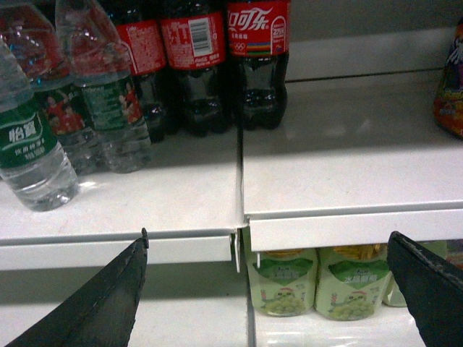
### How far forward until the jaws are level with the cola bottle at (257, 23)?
29.7cm

